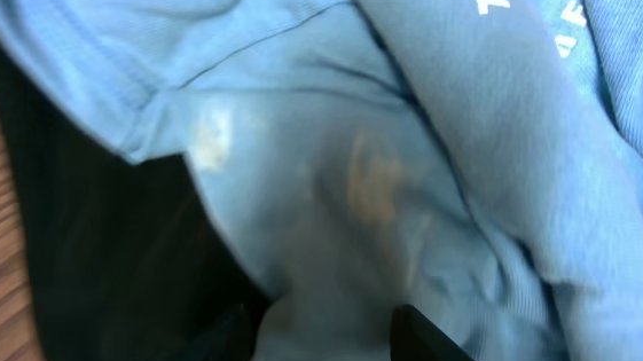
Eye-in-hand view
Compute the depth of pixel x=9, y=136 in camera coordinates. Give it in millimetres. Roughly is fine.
About 122mm.

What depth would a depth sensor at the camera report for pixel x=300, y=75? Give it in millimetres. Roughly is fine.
About 106mm.

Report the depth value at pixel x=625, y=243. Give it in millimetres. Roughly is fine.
About 78mm.

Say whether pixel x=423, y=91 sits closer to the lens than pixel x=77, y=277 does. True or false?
True.

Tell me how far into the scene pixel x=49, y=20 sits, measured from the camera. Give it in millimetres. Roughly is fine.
About 107mm.

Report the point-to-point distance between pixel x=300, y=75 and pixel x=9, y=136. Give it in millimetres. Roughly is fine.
About 101mm.

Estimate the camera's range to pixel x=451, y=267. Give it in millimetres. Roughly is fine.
About 98mm.

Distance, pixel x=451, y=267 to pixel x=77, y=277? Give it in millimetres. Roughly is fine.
About 118mm.

